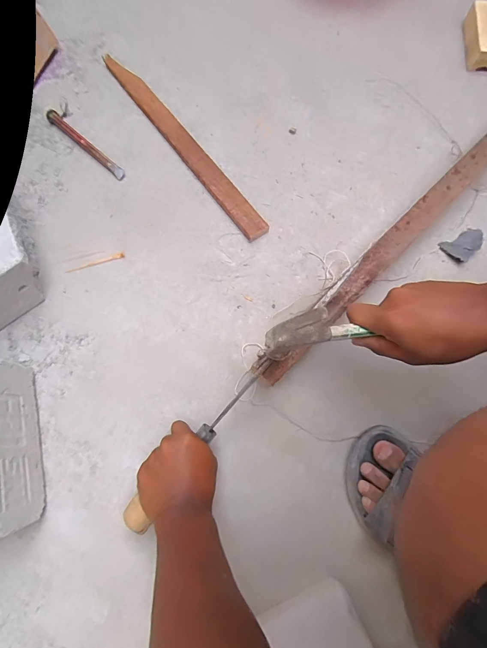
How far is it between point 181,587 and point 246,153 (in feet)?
1.958

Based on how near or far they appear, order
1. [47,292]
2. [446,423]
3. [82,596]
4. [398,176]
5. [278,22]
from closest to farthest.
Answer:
[82,596] < [446,423] < [47,292] < [398,176] < [278,22]

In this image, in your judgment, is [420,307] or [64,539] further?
[64,539]

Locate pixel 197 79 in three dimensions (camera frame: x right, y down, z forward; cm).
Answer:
(-8.4, -44.8, 61.8)

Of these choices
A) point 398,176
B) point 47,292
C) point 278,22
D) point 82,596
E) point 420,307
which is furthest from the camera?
point 278,22

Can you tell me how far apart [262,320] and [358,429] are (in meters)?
0.201

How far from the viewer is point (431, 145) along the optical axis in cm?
58.3

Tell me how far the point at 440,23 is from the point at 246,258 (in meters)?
0.636

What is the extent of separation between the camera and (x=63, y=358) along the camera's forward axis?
1.577ft

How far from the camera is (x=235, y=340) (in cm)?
49.4

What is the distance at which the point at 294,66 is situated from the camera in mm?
642

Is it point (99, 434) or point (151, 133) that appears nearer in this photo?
point (99, 434)

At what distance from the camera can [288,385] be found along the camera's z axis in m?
0.468

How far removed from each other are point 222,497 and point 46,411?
10.36 inches

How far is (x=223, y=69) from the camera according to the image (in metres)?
0.629

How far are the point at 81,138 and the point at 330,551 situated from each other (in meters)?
0.719

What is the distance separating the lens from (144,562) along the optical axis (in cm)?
40.8

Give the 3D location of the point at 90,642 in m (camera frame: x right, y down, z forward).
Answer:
(-0.174, 0.364, 0.385)

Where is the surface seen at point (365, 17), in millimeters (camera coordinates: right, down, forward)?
(250, -626, 687)

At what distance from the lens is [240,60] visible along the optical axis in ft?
2.083

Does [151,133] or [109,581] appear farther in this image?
[151,133]

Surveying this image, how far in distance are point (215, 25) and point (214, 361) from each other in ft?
2.159

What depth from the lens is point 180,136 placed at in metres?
0.589
